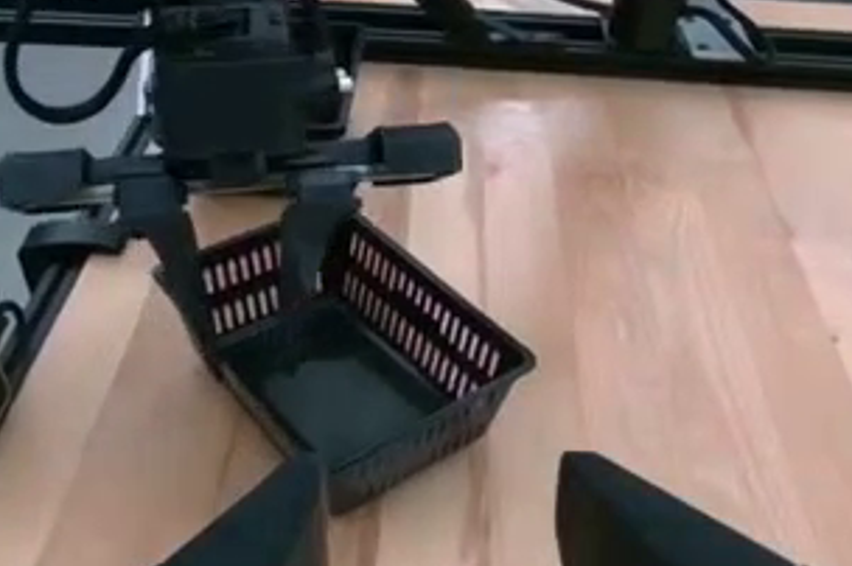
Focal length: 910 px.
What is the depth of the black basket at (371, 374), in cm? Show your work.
Physical span: about 10.5 cm
Edge pixels: (256, 415), (428, 272)
Span in pixels = sqrt((428 - 256)^2 + (415 - 272)^2) = 224 px
Distance from the camera = focal length * physical span / span in pixels = 910 * 10.5 / 224 = 42.7 cm
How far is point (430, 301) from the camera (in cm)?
42.3
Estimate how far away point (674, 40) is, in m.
0.70
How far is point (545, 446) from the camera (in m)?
0.42
